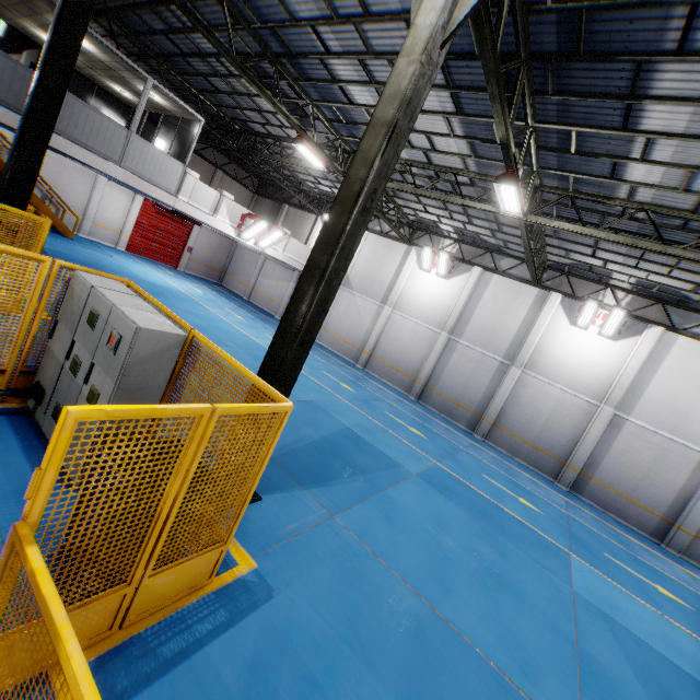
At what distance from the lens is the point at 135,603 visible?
3.09 metres

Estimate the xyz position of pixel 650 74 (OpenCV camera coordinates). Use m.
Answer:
(5.19, -4.75, 6.05)

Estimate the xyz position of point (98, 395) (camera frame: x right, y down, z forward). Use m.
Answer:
(-3.00, 0.54, 4.18)

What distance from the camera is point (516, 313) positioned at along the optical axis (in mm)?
17641

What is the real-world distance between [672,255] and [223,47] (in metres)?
13.0

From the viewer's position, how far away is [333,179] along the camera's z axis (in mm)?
19797

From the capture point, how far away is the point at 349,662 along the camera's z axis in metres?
3.76

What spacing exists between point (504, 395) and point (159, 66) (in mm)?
21217

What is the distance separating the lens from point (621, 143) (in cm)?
779

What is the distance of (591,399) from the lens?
1566 centimetres

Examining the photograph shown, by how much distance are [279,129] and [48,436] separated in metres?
16.2

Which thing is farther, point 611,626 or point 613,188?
point 613,188

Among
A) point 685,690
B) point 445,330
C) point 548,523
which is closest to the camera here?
point 685,690

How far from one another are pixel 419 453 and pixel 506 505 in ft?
9.50

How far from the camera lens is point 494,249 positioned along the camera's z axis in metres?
18.6

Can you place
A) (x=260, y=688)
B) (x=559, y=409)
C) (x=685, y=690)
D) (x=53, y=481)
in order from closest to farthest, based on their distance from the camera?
(x=53, y=481) → (x=260, y=688) → (x=685, y=690) → (x=559, y=409)

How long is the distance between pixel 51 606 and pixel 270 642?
8.59 feet

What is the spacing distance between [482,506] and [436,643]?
5606 mm

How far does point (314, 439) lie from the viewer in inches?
344

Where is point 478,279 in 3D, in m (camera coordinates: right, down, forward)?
(6.88, -3.78, 18.73)

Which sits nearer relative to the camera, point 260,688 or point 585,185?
point 260,688

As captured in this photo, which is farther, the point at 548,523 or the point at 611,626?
the point at 548,523

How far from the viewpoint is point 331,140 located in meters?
13.6
